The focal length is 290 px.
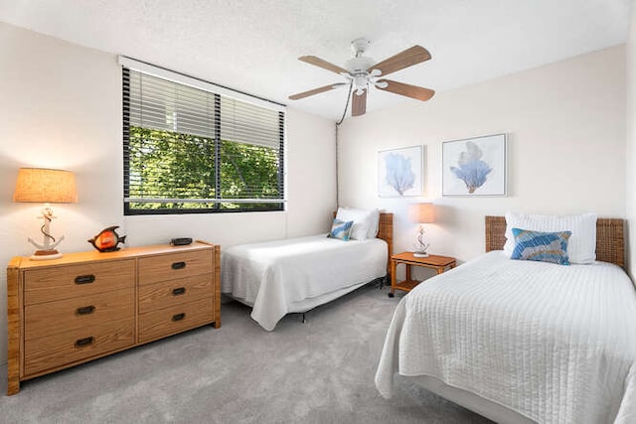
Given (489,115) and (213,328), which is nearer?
(213,328)

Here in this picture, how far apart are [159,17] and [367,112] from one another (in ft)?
9.23

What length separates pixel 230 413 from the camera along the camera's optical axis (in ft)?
5.08

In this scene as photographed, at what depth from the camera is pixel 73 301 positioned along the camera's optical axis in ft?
6.30

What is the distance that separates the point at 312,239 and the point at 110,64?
8.71 ft

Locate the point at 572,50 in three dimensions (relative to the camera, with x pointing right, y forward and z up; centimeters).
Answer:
(220, 251, 140)

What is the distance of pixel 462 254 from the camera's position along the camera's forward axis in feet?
11.0

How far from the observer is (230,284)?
9.78ft

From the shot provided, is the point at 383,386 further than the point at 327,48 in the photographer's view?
No

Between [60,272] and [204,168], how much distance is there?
157cm

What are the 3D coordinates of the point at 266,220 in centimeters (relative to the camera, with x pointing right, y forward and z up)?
(-65, 366, -11)

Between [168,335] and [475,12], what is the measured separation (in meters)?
3.29

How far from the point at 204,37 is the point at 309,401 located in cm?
264

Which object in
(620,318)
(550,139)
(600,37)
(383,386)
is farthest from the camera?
(550,139)

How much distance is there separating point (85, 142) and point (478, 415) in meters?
3.30

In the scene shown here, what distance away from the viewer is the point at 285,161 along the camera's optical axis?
3873mm

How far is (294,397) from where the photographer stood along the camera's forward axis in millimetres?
1681

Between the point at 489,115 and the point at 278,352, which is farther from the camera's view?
the point at 489,115

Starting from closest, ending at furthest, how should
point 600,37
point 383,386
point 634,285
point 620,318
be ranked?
point 620,318, point 383,386, point 634,285, point 600,37

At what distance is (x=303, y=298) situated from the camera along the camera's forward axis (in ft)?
8.91

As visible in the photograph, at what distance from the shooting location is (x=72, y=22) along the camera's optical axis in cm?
206

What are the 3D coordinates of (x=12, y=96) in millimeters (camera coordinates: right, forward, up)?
(-2166, 2059, 817)

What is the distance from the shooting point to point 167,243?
2797mm
